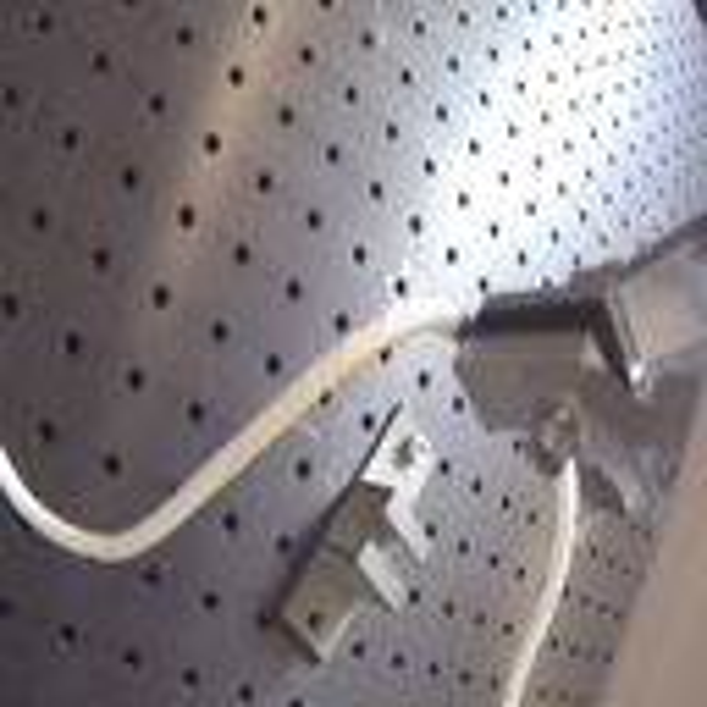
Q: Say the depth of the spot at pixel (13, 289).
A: About 0.169 m from the camera.
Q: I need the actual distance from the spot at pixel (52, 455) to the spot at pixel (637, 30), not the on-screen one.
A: Around 0.462 m.
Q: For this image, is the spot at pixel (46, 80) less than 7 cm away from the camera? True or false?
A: False
